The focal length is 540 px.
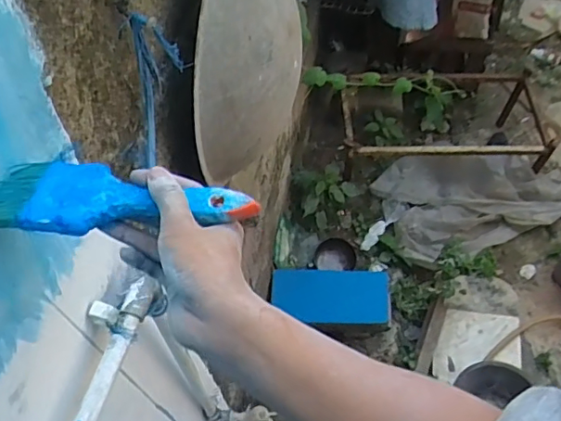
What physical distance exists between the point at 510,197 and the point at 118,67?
1.93 metres

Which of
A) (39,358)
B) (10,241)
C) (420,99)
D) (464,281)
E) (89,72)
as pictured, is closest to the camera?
(10,241)

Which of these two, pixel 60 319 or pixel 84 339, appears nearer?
pixel 60 319

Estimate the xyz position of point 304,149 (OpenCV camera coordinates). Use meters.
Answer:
(0.104, -0.259, 2.309)

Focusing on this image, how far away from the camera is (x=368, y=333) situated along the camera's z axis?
6.201ft

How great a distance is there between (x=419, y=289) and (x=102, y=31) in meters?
1.64

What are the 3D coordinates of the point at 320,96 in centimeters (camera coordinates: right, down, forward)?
(17.9, -50.8, 242.0)

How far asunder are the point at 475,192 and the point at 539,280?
1.485ft

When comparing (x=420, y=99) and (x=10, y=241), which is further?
(x=420, y=99)

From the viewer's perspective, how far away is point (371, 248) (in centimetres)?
209.6

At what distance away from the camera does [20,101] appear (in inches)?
17.73

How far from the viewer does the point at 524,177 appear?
2.14 m

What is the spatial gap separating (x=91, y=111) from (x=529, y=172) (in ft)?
6.35

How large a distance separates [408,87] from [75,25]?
1007 millimetres

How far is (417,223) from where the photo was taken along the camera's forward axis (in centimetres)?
215.5

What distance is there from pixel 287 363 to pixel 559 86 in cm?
262.0

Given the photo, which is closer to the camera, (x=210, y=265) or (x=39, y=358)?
(x=210, y=265)

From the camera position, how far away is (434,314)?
197.5 cm

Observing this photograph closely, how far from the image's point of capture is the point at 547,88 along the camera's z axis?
256.7 cm

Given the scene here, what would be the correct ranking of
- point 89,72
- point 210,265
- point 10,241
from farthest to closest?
1. point 89,72
2. point 10,241
3. point 210,265

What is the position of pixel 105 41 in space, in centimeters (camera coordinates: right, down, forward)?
(-19.2, -18.6, 60.8)

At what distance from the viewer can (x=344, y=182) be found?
2.17m

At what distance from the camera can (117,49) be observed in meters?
0.64
